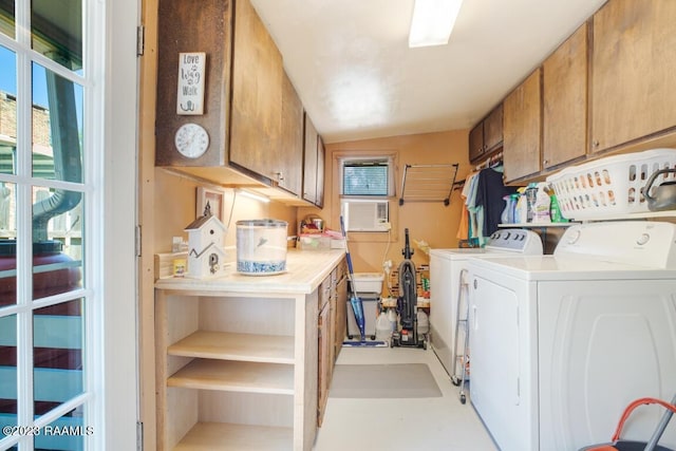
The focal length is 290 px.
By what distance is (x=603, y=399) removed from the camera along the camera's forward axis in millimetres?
1188

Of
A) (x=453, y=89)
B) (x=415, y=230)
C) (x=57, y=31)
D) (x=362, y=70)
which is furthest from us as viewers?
(x=415, y=230)

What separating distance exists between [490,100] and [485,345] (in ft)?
7.11

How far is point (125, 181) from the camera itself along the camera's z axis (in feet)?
3.50

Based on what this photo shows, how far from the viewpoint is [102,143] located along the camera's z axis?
3.36ft

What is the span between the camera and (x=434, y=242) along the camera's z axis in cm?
356

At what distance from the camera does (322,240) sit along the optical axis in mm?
3256

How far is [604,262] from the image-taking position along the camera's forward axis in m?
1.42

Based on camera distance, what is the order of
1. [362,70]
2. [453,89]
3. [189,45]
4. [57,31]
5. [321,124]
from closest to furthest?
[57,31] → [189,45] → [362,70] → [453,89] → [321,124]

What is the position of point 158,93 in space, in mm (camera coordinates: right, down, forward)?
(-728, -537, 1177)

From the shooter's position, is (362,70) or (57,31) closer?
(57,31)

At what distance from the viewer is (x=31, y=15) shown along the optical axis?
812 millimetres

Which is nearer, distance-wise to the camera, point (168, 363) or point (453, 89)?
point (168, 363)

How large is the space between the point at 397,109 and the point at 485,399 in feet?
7.87

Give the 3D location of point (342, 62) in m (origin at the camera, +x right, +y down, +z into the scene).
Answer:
(0.03, -1.07, 1.90)

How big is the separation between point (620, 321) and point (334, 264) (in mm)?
1476

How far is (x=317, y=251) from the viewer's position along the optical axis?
2.96m

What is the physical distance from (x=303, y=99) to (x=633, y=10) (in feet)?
6.33

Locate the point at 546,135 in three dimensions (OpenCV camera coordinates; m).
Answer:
(1.41, -0.61, 1.96)

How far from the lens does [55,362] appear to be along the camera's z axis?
92 cm

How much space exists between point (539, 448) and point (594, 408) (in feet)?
0.92

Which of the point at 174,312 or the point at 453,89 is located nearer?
the point at 174,312

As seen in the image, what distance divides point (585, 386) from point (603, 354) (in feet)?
0.49
